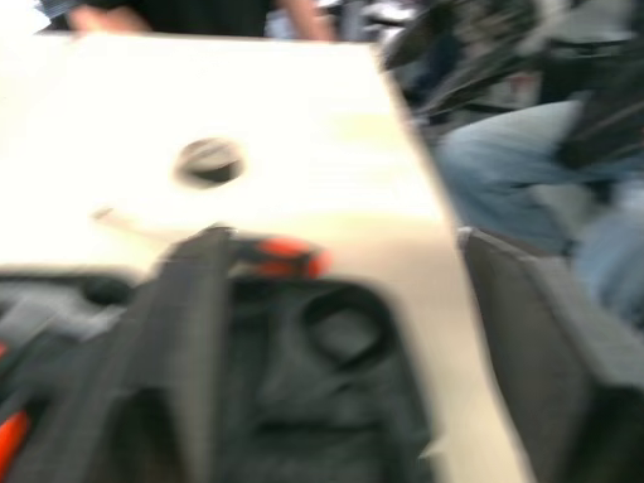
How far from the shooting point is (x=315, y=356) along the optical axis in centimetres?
27.4

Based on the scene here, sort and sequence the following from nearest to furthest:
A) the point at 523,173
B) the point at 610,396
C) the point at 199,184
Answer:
the point at 610,396
the point at 199,184
the point at 523,173

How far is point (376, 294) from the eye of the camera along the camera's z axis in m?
0.305

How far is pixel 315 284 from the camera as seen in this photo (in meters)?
0.309

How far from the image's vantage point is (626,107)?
887 mm

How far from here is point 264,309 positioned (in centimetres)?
29.9

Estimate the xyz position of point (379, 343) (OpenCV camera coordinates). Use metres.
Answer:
(0.033, 0.058, 0.286)

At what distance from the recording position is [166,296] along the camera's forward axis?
0.241ft

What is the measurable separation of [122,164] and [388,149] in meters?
0.246

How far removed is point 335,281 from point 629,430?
245 mm

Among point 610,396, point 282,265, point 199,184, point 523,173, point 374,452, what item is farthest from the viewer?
point 523,173

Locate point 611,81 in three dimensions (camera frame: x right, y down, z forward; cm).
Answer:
(52.8, -29.2, 90.0)

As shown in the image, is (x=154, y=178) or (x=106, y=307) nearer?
(x=106, y=307)

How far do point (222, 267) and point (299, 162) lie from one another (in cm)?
37.9

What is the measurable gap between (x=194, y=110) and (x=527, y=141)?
0.695 meters

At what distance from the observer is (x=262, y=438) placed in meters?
0.239

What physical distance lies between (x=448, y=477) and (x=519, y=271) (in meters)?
0.208

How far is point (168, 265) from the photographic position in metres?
0.081

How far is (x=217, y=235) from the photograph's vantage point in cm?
9.5

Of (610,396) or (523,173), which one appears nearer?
(610,396)

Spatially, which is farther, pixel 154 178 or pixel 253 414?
pixel 154 178

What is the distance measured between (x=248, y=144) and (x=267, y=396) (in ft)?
0.920

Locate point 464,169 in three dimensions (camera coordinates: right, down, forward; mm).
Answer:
(288, -146, 1013)
